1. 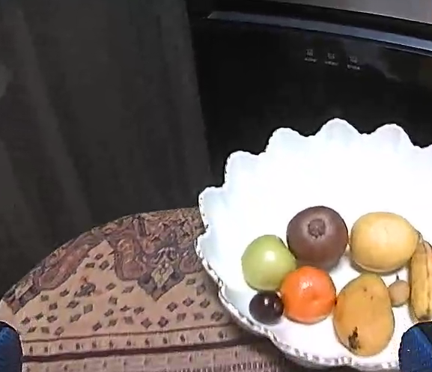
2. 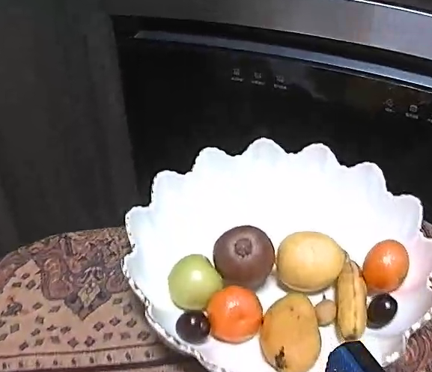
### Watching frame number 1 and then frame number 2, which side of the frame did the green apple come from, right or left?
Right

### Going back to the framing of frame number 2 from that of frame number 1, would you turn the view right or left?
Right

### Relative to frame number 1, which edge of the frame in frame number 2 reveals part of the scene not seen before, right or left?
Right

